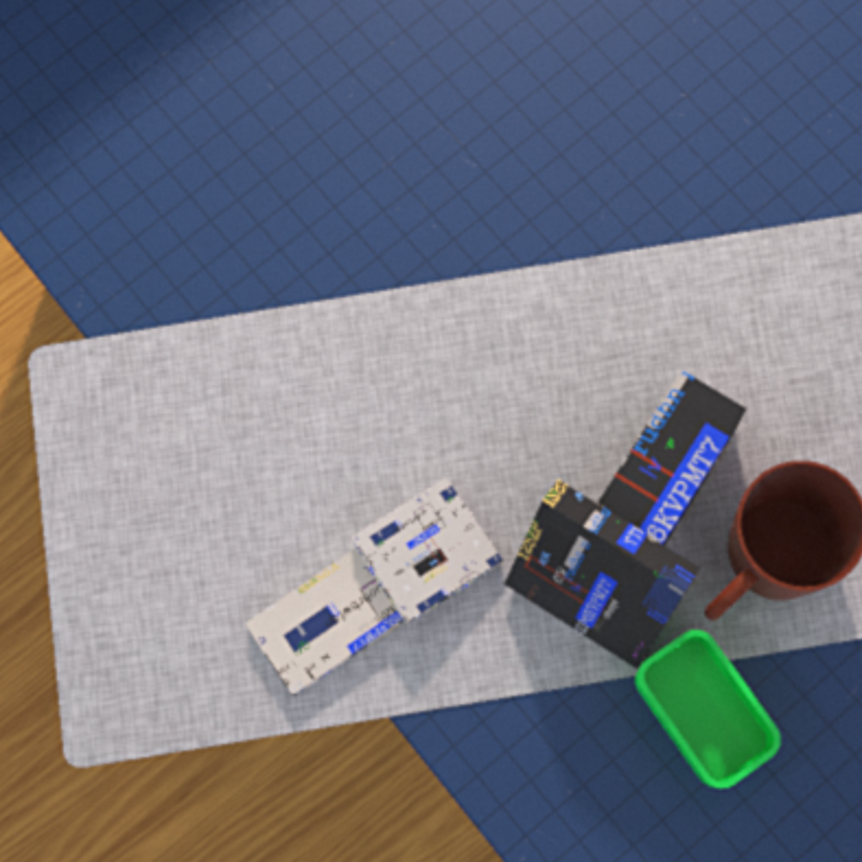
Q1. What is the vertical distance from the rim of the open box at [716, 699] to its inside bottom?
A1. roughly 33 millimeters

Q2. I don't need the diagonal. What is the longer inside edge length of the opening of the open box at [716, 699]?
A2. roughly 80 millimeters

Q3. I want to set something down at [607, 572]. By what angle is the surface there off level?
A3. roughly 58 deg

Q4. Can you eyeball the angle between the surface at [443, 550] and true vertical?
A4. roughly 79 deg

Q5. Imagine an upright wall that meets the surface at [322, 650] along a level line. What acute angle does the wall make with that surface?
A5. roughly 90 deg

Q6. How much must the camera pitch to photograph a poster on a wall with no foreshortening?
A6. roughly 77 deg

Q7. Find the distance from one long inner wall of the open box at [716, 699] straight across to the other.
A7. roughly 45 millimeters

